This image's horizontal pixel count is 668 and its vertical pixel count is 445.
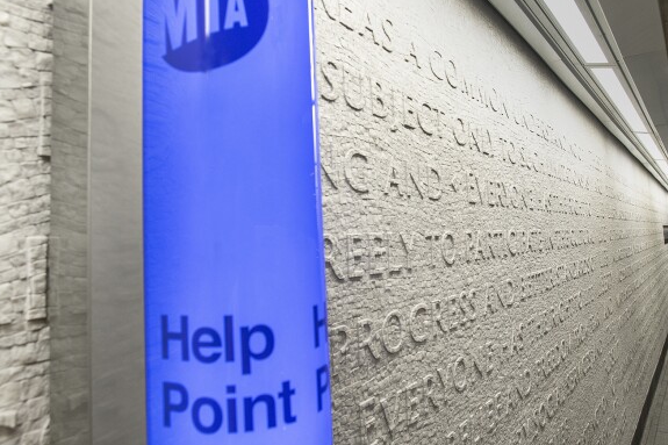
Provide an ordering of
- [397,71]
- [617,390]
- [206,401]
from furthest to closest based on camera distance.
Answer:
[617,390]
[397,71]
[206,401]

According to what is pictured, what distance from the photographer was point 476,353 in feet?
4.22

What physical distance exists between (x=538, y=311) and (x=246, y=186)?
172 centimetres

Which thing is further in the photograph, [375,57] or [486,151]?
[486,151]

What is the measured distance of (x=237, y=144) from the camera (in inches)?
15.5

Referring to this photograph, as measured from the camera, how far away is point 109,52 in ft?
1.40

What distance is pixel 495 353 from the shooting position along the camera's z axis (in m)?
1.39

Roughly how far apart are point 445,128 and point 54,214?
3.36 feet

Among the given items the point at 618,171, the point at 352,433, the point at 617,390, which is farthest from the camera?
the point at 618,171

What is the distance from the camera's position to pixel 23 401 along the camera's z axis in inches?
19.0

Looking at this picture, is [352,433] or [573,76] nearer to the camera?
[352,433]

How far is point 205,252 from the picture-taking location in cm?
39

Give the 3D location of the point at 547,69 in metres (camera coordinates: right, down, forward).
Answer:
(1.17, -0.84, 2.13)

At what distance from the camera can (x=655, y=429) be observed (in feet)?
12.4

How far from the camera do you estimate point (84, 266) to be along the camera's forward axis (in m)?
0.46

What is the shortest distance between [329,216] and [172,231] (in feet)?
1.46

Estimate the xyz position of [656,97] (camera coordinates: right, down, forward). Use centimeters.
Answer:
(225, -87, 269)

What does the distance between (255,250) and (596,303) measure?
2.92m

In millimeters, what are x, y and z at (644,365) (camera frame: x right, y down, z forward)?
(3093, 1418, 4001)

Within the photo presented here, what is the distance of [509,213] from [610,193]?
8.73 ft

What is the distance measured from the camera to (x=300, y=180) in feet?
1.42

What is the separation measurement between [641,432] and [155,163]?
4.68 meters

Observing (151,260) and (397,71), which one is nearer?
(151,260)
